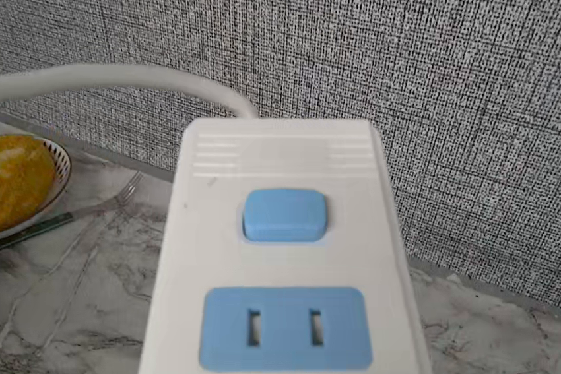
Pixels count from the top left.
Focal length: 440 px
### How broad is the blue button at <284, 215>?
0.5 in

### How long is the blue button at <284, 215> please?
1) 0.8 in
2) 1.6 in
1) 0.8 in

